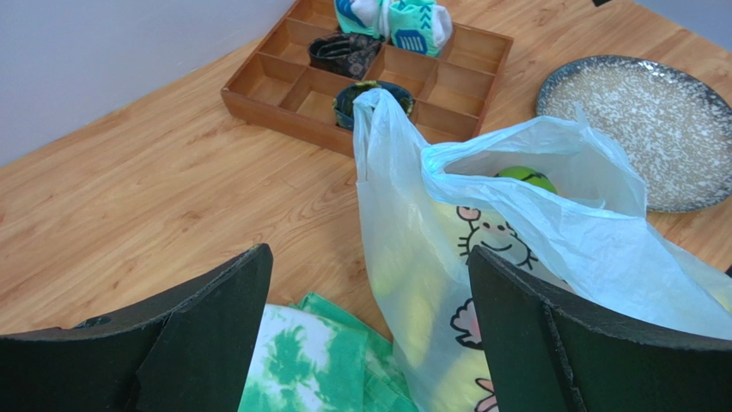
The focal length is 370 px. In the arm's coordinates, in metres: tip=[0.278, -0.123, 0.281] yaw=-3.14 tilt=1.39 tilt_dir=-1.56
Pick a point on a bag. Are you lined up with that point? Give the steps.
Bag: at (576, 235)
Where the gripper would land, going straight down: (380, 352)
Error right in the image ≈ 0.129 m
Error up in the image ≈ 0.046 m
Image right, in the arm's axes = (cos(yaw), sin(yaw)) = (cos(-3.14), sin(-3.14)) = (-1.000, -0.002)
Image up, in the arm's axes = (-sin(yaw), cos(yaw)) = (0.002, -1.000)
Move = error right · image right + error up · image up = 0.129 · (-1.000, -0.002) + 0.046 · (0.002, -1.000) = (-0.129, -0.046) m
New position = tip + move = (0.278, -0.123) + (-0.129, -0.046) = (0.149, -0.169) m
Distance to move = √((-0.129)² + (-0.046)²) = 0.137 m
Lined up (within 0.02 m)? 0.137 ≥ 0.02, so no
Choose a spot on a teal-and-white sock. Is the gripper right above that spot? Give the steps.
Teal-and-white sock: at (420, 21)
Where the gripper would land, going straight down: (380, 352)
Error right in the image ≈ 0.056 m
Error up in the image ≈ 0.405 m
Image right, in the arm's axes = (cos(yaw), sin(yaw)) = (cos(-3.14), sin(-3.14)) = (-1.000, -0.002)
Image up, in the arm's axes = (-sin(yaw), cos(yaw)) = (0.002, -1.000)
Move = error right · image right + error up · image up = 0.056 · (-1.000, -0.002) + 0.405 · (0.002, -1.000) = (-0.055, -0.405) m
New position = tip + move = (0.278, -0.123) + (-0.055, -0.405) = (0.223, -0.528) m
Distance to move = √((-0.055)² + (-0.405)²) = 0.409 m
Lined up (within 0.02 m)? 0.409 ≥ 0.02, so no
